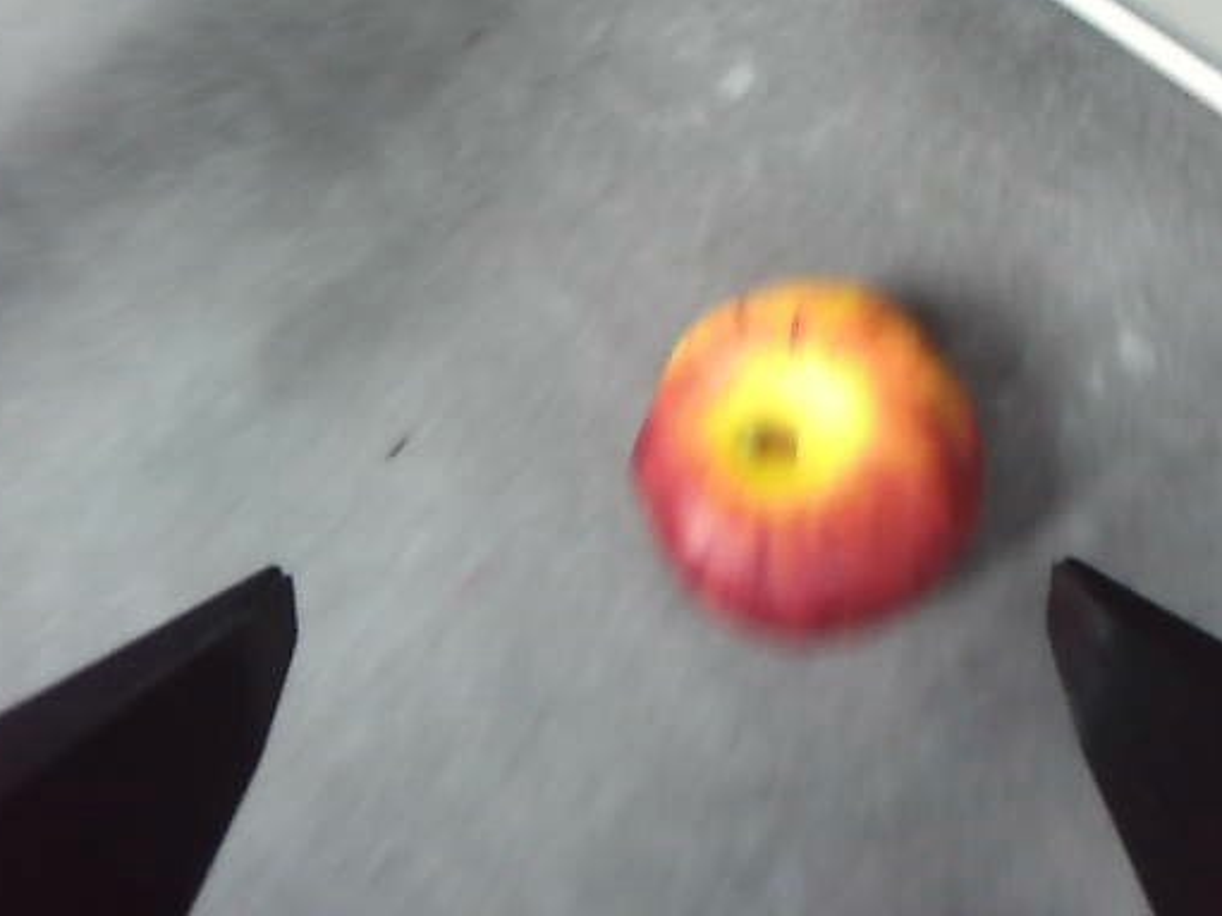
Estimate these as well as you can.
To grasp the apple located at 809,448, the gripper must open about 6.6 cm.
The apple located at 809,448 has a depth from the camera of 20.3 cm.
